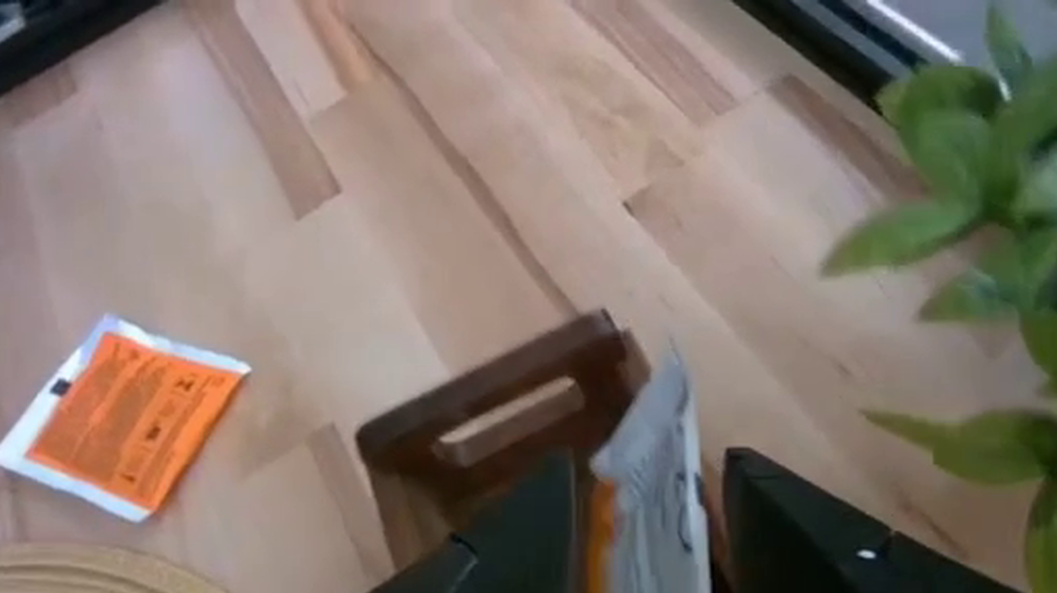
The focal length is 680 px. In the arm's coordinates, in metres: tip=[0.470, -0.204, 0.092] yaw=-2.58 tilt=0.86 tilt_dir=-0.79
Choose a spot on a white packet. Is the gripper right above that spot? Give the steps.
White packet: pixel (653, 519)
Spot straight below the gripper: (676, 510)
Error right in the image ≈ -0.005 m
Error up in the image ≈ 0.000 m
Image right, in the arm's axes = (cos(yaw), sin(yaw)) = (cos(-2.58), sin(-2.58)) = (-0.846, -0.533)
Image up, in the arm's axes = (-sin(yaw), cos(yaw)) = (0.533, -0.846)
Move = error right · image right + error up · image up = -0.005 · (-0.846, -0.533) + 0.000 · (0.533, -0.846) = (0.004, 0.003) m
New position = tip + move = (0.470, -0.204) + (0.004, 0.003) = (0.474, -0.201) m
Distance to move = √(0.004² + 0.003²) = 0.005 m
Lined up (within 0.02 m)? 0.005 < 0.02, so yes
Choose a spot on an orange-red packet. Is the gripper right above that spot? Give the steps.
Orange-red packet: pixel (106, 438)
Spot straight below the gripper: (676, 510)
Error right in the image ≈ -0.222 m
Error up in the image ≈ 0.056 m
Image right, in the arm's axes = (cos(yaw), sin(yaw)) = (cos(-2.58), sin(-2.58)) = (-0.846, -0.533)
Image up, in the arm's axes = (-sin(yaw), cos(yaw)) = (0.533, -0.846)
Move = error right · image right + error up · image up = -0.222 · (-0.846, -0.533) + 0.056 · (0.533, -0.846) = (0.218, 0.071) m
New position = tip + move = (0.470, -0.204) + (0.218, 0.071) = (0.688, -0.133) m
Distance to move = √(0.218² + 0.071²) = 0.229 m
Lined up (within 0.02 m)? 0.229 ≥ 0.02, so no
